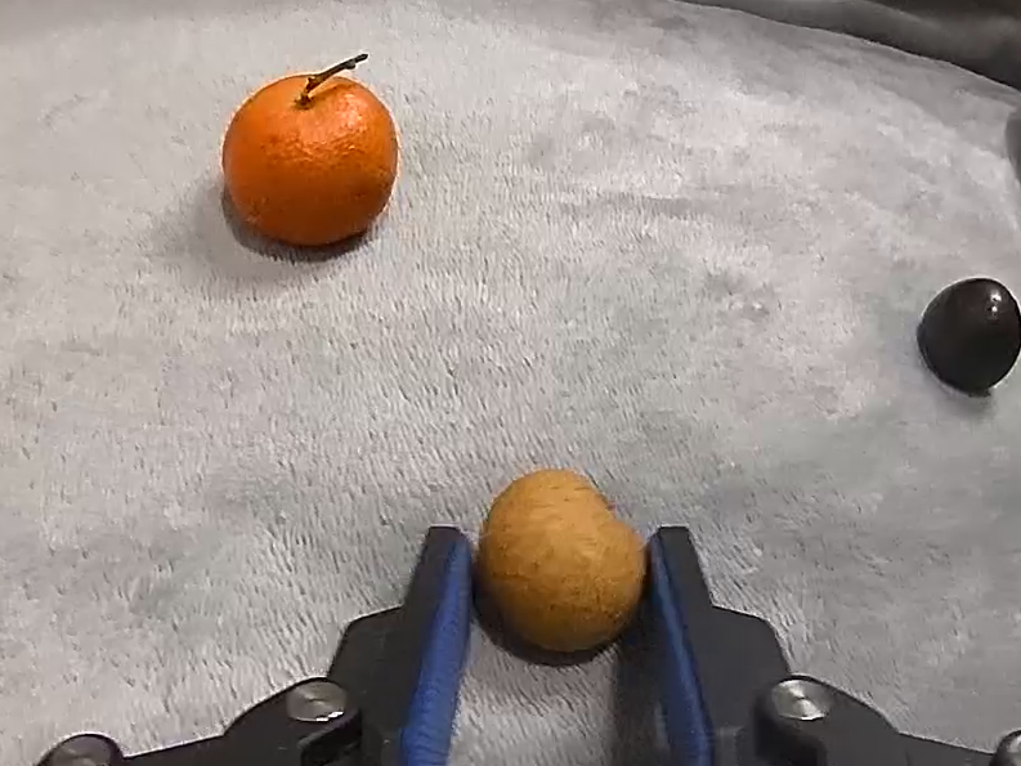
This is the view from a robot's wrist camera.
(1) Turning the picture a quarter turn clockwise, is the stemmed mandarin at pixel (x=308, y=158) then below or above the small brown fruit at pixel (x=559, y=577)?
Solution: above
(2) After a left-right flip of the image, is the dark plum at pixel (x=971, y=332) to the left or right of the small brown fruit at pixel (x=559, y=577)?
Solution: left
(3) If the arm picks up the stemmed mandarin at pixel (x=308, y=158) and sets it down on the dark plum at pixel (x=971, y=332), is its sideways motion in the image rightward?
Solution: yes
(4) Towing the small brown fruit at pixel (x=559, y=577) and the dark plum at pixel (x=971, y=332) away from the lens together, is the small brown fruit at pixel (x=559, y=577) the trailing one?
Solution: yes
(5) Which would a tape measure from the camera show a bigger reading for, the dark plum at pixel (x=971, y=332) or the small brown fruit at pixel (x=559, y=577)?
Solution: the dark plum
